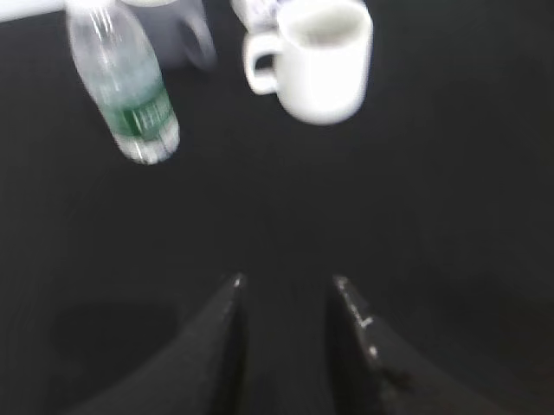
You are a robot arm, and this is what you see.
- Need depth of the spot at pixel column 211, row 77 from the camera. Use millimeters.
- 442mm
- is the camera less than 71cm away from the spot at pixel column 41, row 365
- yes
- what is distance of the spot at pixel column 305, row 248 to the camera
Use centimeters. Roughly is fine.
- 33cm
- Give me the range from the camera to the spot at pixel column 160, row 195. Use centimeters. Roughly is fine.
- 36cm
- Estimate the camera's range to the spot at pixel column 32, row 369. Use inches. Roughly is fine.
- 11in
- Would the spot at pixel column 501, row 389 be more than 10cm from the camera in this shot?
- yes
